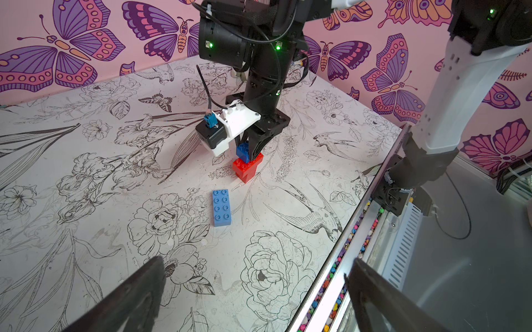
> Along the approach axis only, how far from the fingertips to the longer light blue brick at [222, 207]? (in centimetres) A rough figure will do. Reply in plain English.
The axial distance from the jaws to the longer light blue brick at [222, 207] is 22 cm.
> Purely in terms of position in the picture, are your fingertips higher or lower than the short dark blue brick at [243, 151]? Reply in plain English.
In the picture, the fingertips appear lower than the short dark blue brick at [243, 151].
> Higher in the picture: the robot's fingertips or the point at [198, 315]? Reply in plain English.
In the picture, the robot's fingertips appear higher than the point at [198, 315].
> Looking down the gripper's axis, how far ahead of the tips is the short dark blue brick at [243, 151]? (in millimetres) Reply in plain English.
The along-axis distance from the fingertips to the short dark blue brick at [243, 151] works out to 275 mm.
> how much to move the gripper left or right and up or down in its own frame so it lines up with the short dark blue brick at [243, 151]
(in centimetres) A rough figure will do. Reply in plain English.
Aligning the claw with the short dark blue brick at [243, 151] in the end effector's frame takes 3 cm left and 6 cm down.
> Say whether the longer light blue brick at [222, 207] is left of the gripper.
yes
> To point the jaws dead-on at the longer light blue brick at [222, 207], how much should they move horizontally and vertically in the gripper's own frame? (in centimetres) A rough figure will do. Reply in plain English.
The in-plane displacement from the gripper axis to the longer light blue brick at [222, 207] amounts to 7 cm left and 15 cm down.
